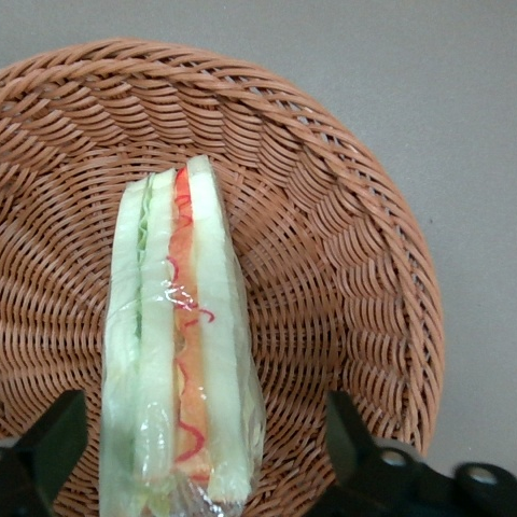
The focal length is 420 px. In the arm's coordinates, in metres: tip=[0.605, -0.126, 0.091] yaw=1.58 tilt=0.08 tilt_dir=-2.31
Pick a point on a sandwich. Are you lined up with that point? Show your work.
Sandwich: at (178, 345)
Spot straight below the gripper: (210, 397)
Offset right in the image ~ -0.009 m
Offset up in the image ~ 0.025 m
Image right, in the arm's axes = (cos(yaw), sin(yaw)) = (cos(1.58), sin(1.58)) = (-0.009, 1.000)
Image up, in the arm's axes = (-sin(yaw), cos(yaw)) = (-1.000, -0.009)
Move = offset right * image right + offset up * image up = -0.009 * (-0.009, 1.000) + 0.025 * (-1.000, -0.009) = (-0.025, -0.009) m
New position = tip + move = (0.605, -0.126) + (-0.025, -0.009) = (0.580, -0.135) m
Length of the move = sqrt((-0.025)**2 + (-0.009)**2) = 0.027 m
Lined up (within 0.02 m)? 0.027 >= 0.02, so no
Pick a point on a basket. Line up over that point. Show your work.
Basket: at (346, 259)
Spot straight below the gripper: (210, 397)
Offset right in the image ~ 0.064 m
Offset up in the image ~ 0.047 m
Image right, in the arm's axes = (cos(yaw), sin(yaw)) = (cos(1.58), sin(1.58)) = (-0.009, 1.000)
Image up, in the arm's axes = (-sin(yaw), cos(yaw)) = (-1.000, -0.009)
Move = offset right * image right + offset up * image up = 0.064 * (-0.009, 1.000) + 0.047 * (-1.000, -0.009) = (-0.048, 0.064) m
New position = tip + move = (0.605, -0.126) + (-0.048, 0.064) = (0.557, -0.062) m
Length of the move = sqrt((-0.048)**2 + 0.064**2) = 0.080 m
Lined up already (within 0.02 m)? 0.080 >= 0.02, so no
